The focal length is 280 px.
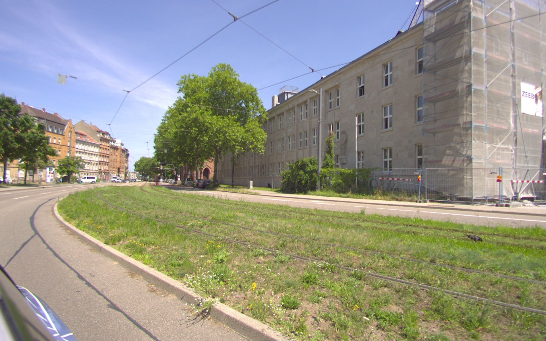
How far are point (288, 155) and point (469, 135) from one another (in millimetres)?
26001

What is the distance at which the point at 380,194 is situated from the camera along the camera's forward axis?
63.0 ft

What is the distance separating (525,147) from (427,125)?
5.81m

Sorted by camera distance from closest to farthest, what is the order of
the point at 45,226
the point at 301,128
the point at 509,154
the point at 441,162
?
the point at 45,226 < the point at 441,162 < the point at 509,154 < the point at 301,128

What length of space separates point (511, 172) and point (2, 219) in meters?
24.6

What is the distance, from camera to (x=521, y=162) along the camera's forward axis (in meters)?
17.2

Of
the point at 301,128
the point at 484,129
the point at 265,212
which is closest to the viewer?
the point at 265,212

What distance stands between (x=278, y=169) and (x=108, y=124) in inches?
1009

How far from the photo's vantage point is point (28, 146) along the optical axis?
38283mm

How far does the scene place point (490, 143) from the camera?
16.0 m

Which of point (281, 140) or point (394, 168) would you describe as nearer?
point (394, 168)

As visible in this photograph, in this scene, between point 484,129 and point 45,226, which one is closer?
point 45,226

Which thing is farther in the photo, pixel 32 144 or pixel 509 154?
pixel 32 144

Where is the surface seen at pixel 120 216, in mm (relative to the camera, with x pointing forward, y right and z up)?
(9105, -4764, -1478)

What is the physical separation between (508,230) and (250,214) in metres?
8.01

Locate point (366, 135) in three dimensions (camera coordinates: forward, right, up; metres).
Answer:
(25.48, 8.75, 2.94)

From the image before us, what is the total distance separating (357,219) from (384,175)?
14436 millimetres

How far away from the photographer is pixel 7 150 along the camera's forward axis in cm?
3680

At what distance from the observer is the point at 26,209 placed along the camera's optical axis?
13.1m

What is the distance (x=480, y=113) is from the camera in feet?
60.0

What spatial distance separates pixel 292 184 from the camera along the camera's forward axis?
26817 mm

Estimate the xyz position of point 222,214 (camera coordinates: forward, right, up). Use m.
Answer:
(10.82, -1.76, -1.68)

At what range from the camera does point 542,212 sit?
41.1 ft
